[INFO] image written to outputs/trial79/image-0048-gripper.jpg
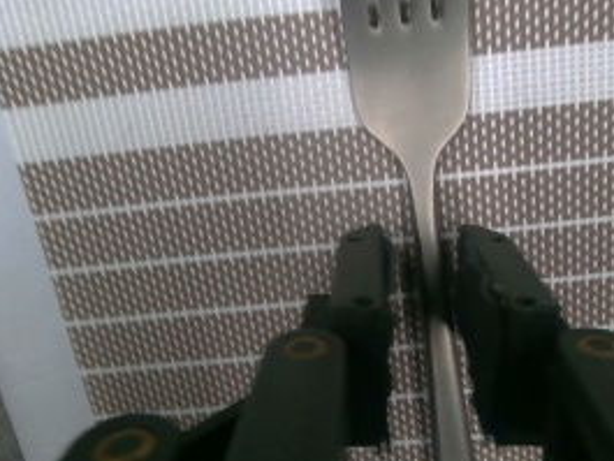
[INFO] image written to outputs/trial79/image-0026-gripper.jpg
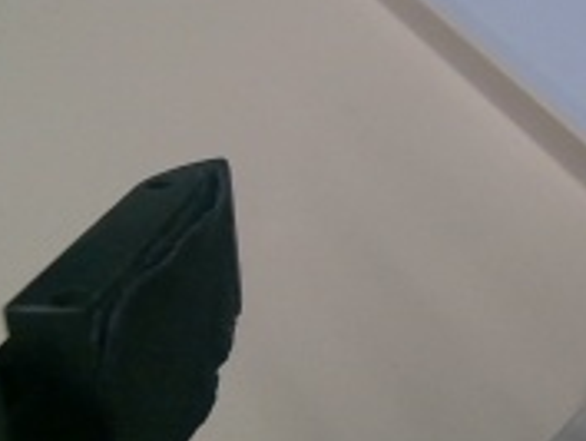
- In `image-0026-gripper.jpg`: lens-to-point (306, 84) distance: 10.6 inches
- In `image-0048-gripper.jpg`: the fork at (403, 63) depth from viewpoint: 3.8 inches
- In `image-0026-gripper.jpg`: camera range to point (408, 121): 10.0 inches
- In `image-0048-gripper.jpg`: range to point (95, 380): 5.1 inches
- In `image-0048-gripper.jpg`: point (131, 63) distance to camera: 4.2 inches
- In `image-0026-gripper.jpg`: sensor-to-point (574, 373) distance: 7.9 inches
